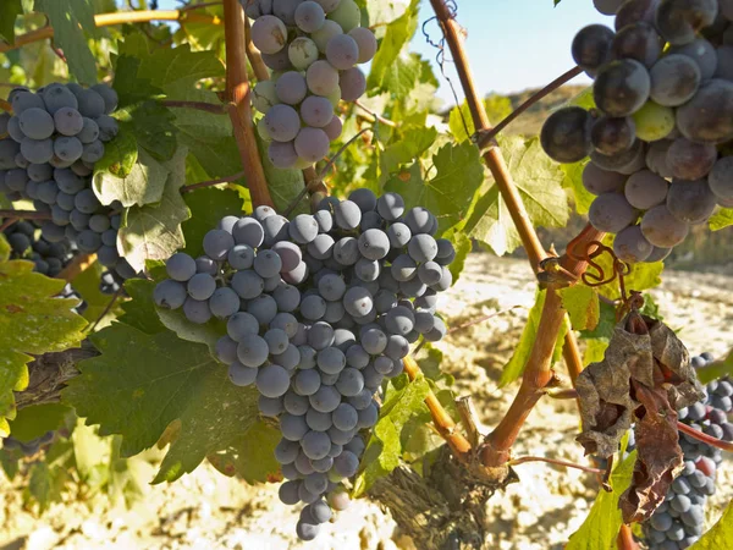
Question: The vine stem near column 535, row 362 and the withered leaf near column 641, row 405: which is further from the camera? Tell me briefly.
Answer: The vine stem is more distant.

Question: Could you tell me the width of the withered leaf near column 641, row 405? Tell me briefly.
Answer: Roughly 1.9in.

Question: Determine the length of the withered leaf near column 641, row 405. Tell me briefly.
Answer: Roughly 3.2in at its longest.

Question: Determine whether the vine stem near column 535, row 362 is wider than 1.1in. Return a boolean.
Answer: false

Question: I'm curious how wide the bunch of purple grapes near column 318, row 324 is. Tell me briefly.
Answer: Probably around 4.8in.

